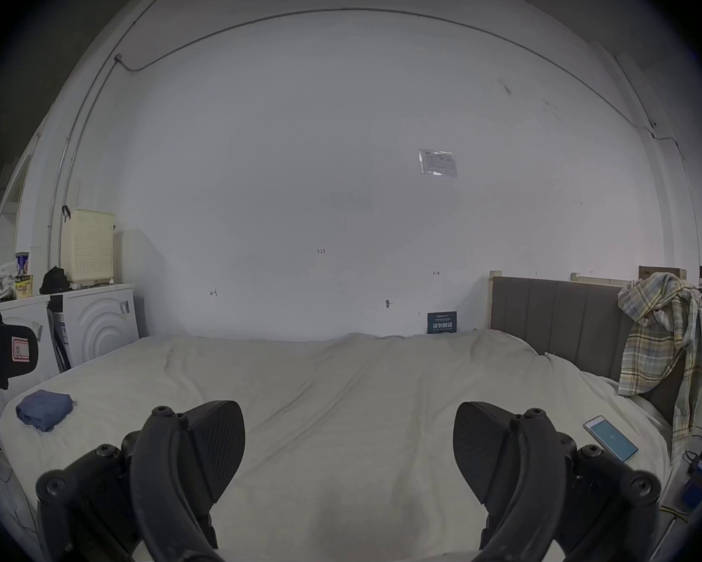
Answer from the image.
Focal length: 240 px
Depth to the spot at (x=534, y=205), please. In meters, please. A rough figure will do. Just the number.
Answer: 1.2
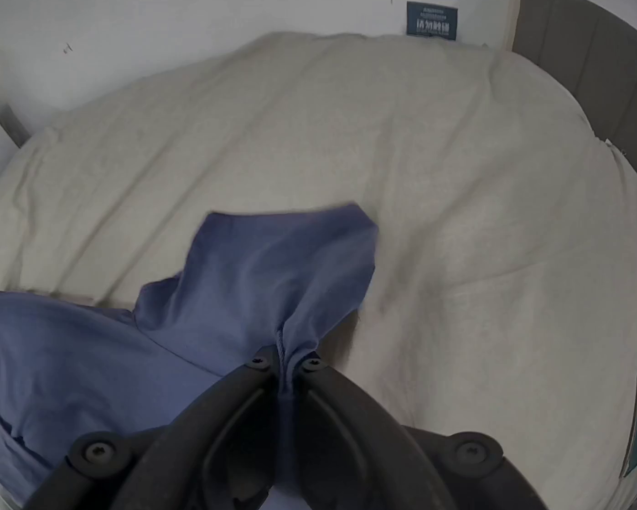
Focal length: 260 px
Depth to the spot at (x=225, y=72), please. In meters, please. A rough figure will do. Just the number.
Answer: 0.4
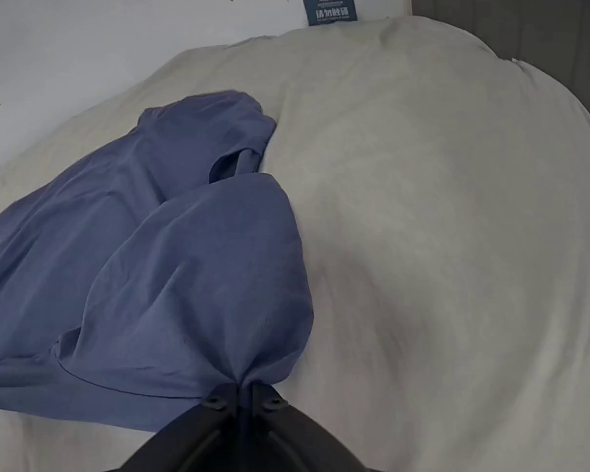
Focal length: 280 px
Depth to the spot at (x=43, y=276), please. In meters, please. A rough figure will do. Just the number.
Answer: 0.2
